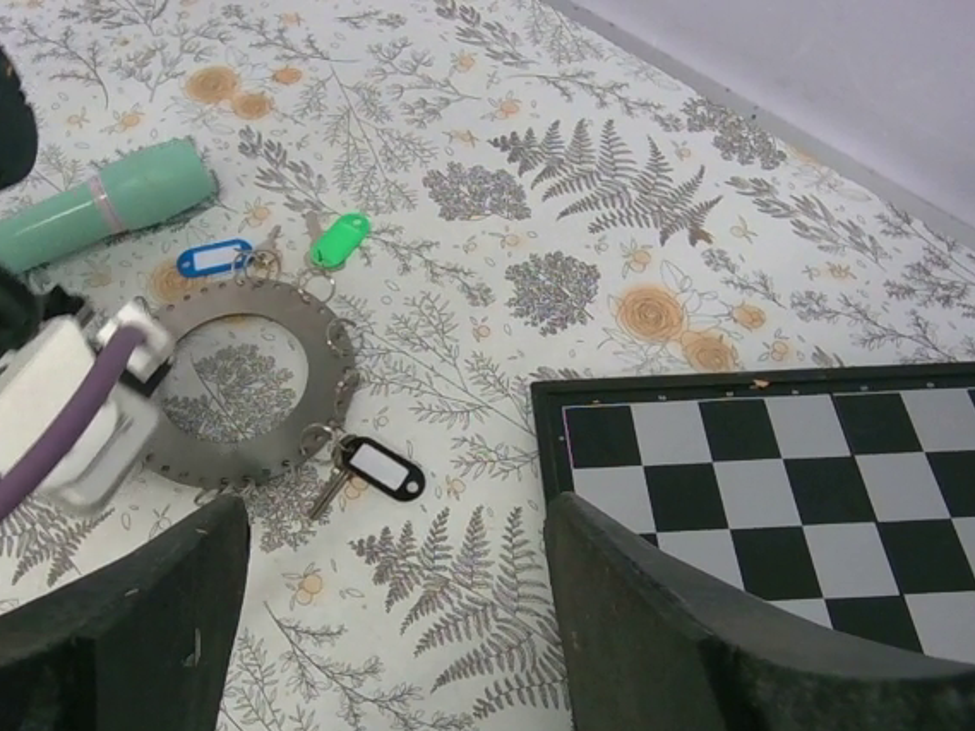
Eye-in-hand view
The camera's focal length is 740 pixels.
<question>How far across, left or right, is the chessboard @ (890, 495) from the jaws? Answer in a sentence.</question>
<answer>Measured sideways from the fingers, the position of the chessboard @ (890, 495) is 24.3 cm to the right.</answer>
<question>Please report the distance between the fingertips and the fern-print cloth @ (612, 238). Tell me briefly.</question>
<answer>Distance from the fingertips to the fern-print cloth @ (612, 238): 37.3 cm.</answer>
<question>Could you work out how far sideways the hand needs to shift to line up with the mint-green tube @ (158, 180)? Answer in a sentence.</question>
<answer>Compared with the fingertips, the mint-green tube @ (158, 180) sits off to the side by 15.1 cm to the left.</answer>
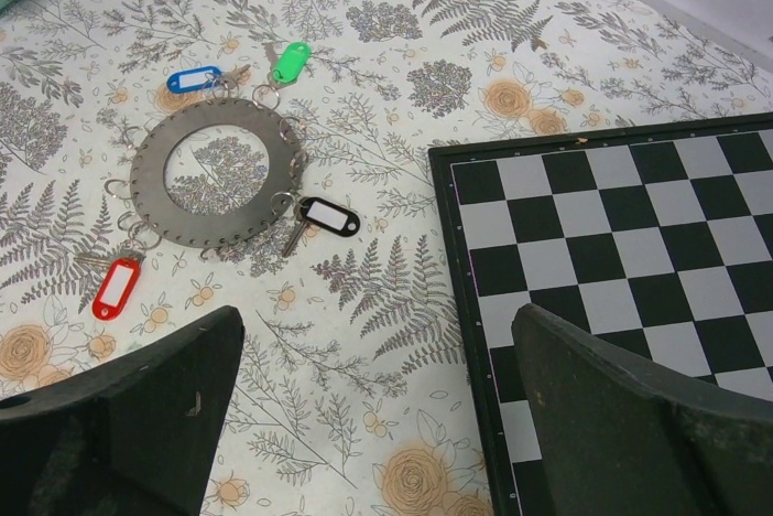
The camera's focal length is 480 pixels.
<question>How far across, left or right, is the chessboard @ (659, 229) from the jaws? Answer in a sentence.</question>
<answer>Measured sideways from the fingers, the position of the chessboard @ (659, 229) is 20.5 cm to the right.</answer>
<question>Please report the distance between the fingertips and the fern-print cloth @ (448, 64). Tell me briefly.</question>
<answer>Distance from the fingertips to the fern-print cloth @ (448, 64): 34.5 cm.</answer>
<question>Could you work out how far sideways the hand needs to shift to line up with the red tag @ (120, 279)? Answer in a sentence.</question>
<answer>Compared with the fingertips, the red tag @ (120, 279) sits off to the side by 19.4 cm to the left.</answer>
